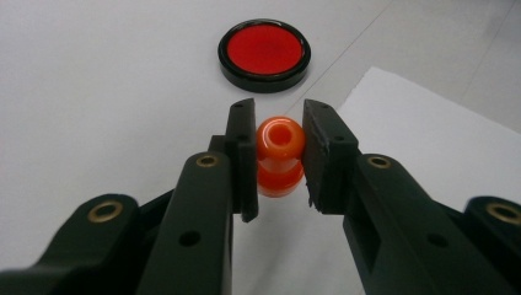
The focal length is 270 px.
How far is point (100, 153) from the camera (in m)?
0.162
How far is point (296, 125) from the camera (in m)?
0.107
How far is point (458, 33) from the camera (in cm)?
23.2
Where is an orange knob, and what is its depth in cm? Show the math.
Position in the image: (280, 138)
Opposite edges: (280, 117), (280, 196)
Size in pixels = 196 - 117 = 79 px
Real size ≈ 3.3 cm
Depth = focal length · real size / size in pixels = 270 · 3.3 / 79 = 11.3 cm
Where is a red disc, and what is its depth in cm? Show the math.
Position in the image: (264, 47)
Opposite edges: (227, 49), (301, 49)
Size in pixels = 301 - 227 = 74 px
Real size ≈ 5.4 cm
Depth = focal length · real size / size in pixels = 270 · 5.4 / 74 = 19.7 cm
